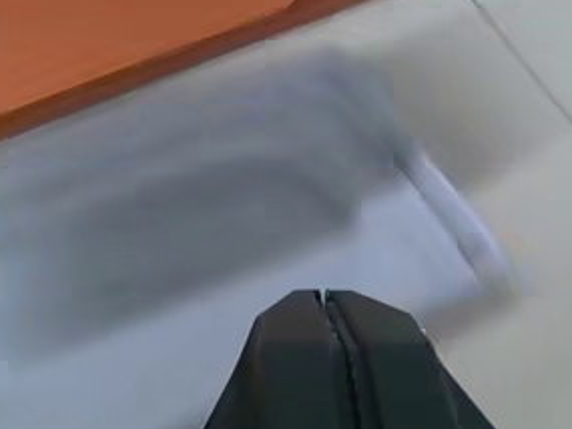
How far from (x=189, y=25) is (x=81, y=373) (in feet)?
0.308

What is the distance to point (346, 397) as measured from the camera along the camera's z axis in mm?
72

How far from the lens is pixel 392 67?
298 mm

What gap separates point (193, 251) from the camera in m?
0.235

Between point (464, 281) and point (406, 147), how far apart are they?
0.179 feet

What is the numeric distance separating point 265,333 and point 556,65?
0.893ft

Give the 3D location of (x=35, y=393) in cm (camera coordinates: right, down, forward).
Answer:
(-6.5, 4.6, 20.0)

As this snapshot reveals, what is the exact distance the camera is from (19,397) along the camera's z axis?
7.81 inches

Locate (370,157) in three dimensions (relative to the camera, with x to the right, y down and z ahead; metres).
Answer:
(0.028, -0.019, 0.269)

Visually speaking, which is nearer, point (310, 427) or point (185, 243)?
point (310, 427)

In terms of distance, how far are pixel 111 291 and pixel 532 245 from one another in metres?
0.135

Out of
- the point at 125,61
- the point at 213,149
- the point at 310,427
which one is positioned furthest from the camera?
the point at 213,149

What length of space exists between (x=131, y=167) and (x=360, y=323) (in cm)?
17.8

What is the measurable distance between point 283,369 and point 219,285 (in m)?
0.158

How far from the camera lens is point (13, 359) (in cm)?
20.4

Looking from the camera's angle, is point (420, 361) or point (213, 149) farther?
point (213, 149)

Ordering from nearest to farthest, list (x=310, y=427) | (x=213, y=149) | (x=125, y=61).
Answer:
(x=310, y=427) → (x=125, y=61) → (x=213, y=149)

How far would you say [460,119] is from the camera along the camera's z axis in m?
0.289

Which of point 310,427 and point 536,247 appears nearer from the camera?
point 310,427

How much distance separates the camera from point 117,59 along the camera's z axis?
177 mm

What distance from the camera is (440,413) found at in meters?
0.069

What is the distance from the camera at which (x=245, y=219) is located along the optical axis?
0.803ft

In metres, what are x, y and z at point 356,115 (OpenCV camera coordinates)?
(0.024, -0.034, 0.280)
